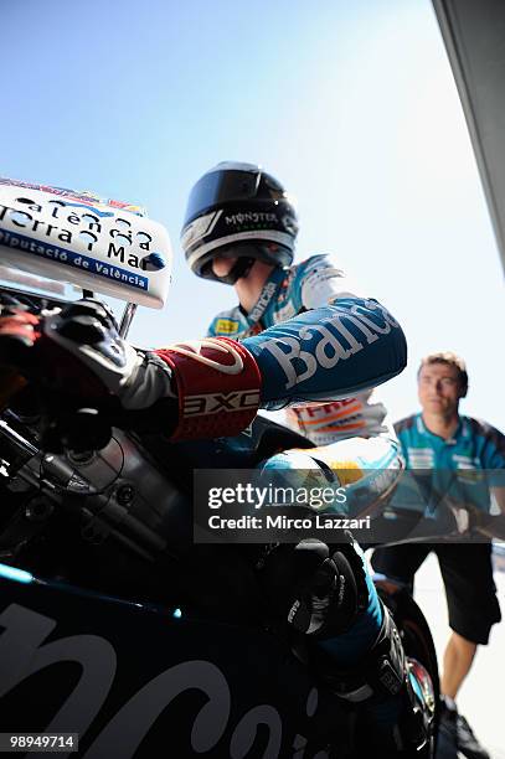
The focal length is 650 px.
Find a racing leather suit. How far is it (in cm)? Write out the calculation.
Pixel: (294, 303)
Endpoints: (274, 270), (346, 437)
Size in pixels = sqrt((346 - 274)^2 + (437 - 270)^2) = 182 px
Physical size: about 41.6 cm
Distance from the camera = focal length * physical size / size in pixels = 650 * 41.6 / 182 = 148.6 cm
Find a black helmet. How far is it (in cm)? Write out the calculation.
Pixel: (238, 221)
Endpoints: (183, 246), (288, 197)
Size in pixels = sqrt((288 - 183)^2 + (246 - 197)^2) = 116 px
Physical size: about 29.4 cm
Distance from the camera = focal length * physical size / size in pixels = 650 * 29.4 / 116 = 164.7 cm
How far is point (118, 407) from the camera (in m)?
0.73
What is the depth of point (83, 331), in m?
0.71
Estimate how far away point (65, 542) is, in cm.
90.7
